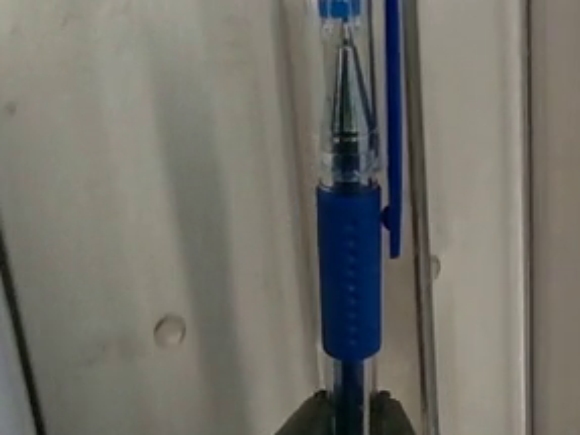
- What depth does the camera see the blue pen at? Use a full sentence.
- From the viewpoint of this photo, the blue pen is 127 millimetres away.
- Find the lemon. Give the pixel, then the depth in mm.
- I can't see the lemon here.
